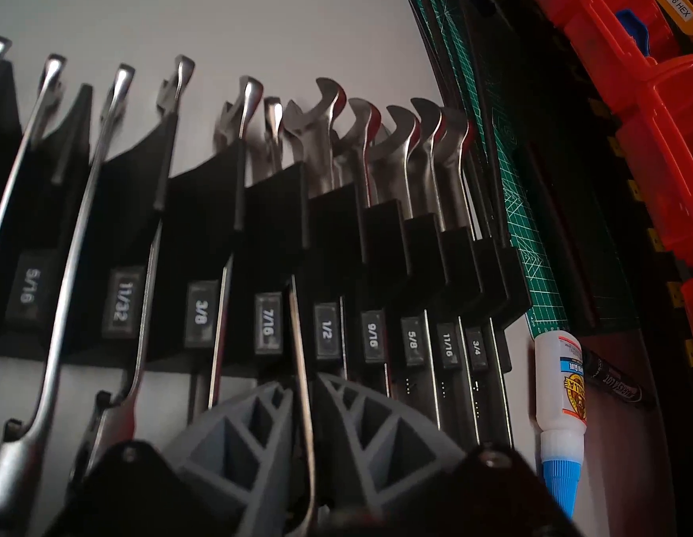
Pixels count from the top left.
depth reading for the spot at (162,340) = 0.092 m
the spot at (557,393) depth (from camera) = 0.197 m
more distant: the spot at (294,410) or the spot at (21,430) = the spot at (294,410)
greater camera distance (the spot at (212,380), the spot at (455,469)) = the spot at (212,380)
the spot at (349,487) depth = 0.073 m
est. distance the spot at (162,340) to the spot at (212,380) = 0.017 m
estimated 3D distance, the spot at (21,430) to the spot at (455,469) = 0.095 m
